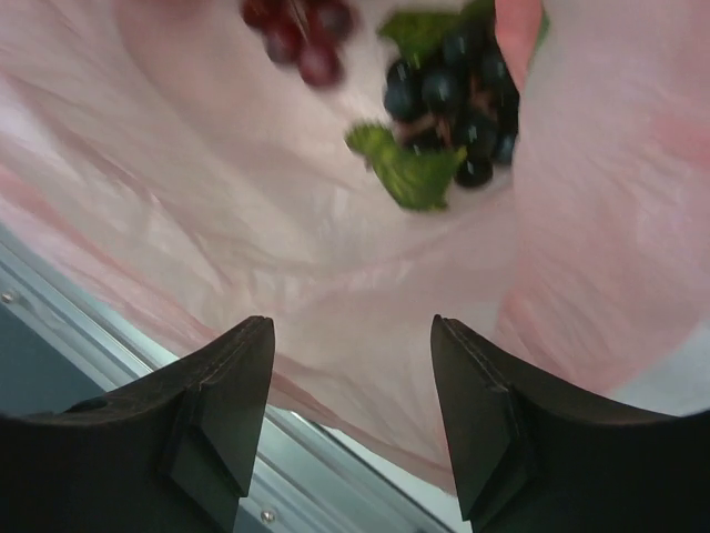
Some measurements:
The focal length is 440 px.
1. What is the distance between the camera and the aluminium rail at [56, 311]? Round it. Use a full sentence. Answer "missing" if you can't see it.
From where the picture was taken, the aluminium rail at [56, 311] is about 31 cm away.
